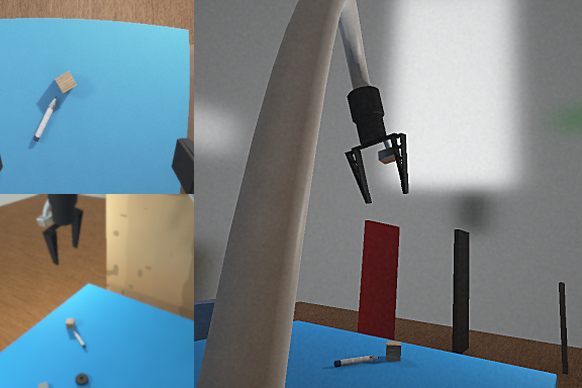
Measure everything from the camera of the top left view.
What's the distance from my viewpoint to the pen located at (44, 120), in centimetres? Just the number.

40.5

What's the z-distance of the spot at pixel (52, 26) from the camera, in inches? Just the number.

15.9

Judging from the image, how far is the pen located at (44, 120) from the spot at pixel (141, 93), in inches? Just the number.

8.1

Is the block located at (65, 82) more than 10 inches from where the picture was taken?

Yes.

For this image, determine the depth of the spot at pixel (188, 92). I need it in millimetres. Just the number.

486

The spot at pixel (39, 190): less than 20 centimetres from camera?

No.

